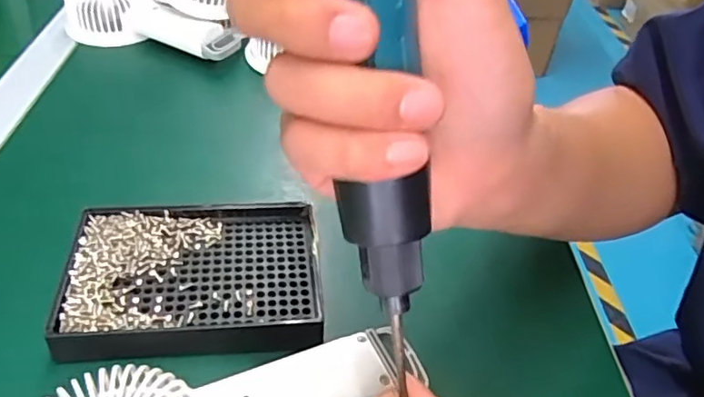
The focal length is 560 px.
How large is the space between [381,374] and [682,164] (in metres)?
0.213

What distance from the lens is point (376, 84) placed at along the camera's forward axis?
161 millimetres

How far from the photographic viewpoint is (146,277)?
0.308 meters

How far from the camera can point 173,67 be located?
48.1cm

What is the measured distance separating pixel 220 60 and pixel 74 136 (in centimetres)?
14.5

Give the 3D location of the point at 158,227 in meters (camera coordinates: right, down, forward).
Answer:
(-0.116, 0.017, 0.331)

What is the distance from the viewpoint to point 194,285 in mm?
308

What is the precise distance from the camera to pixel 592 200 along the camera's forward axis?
0.284 meters

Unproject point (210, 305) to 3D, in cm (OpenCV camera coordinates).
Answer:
(-7.6, 5.7, 30.0)

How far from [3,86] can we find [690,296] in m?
0.518

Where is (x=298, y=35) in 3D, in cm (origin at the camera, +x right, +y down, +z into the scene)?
(-1.5, -4.6, 15.6)

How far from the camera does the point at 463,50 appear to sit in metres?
0.175

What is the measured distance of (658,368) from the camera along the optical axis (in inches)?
15.25

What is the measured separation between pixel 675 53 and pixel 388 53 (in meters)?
0.227

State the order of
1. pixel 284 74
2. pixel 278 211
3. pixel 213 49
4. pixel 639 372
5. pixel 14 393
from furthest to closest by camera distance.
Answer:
1. pixel 213 49
2. pixel 639 372
3. pixel 278 211
4. pixel 14 393
5. pixel 284 74

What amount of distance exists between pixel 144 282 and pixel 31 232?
0.319 ft

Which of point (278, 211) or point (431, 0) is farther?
point (278, 211)

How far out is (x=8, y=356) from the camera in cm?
28.4

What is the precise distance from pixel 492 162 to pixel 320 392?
131 mm

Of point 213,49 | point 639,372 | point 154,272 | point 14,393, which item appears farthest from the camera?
point 213,49

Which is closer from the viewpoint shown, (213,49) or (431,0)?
(431,0)

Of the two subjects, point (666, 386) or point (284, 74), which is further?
point (666, 386)

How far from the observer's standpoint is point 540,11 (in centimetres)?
172.7
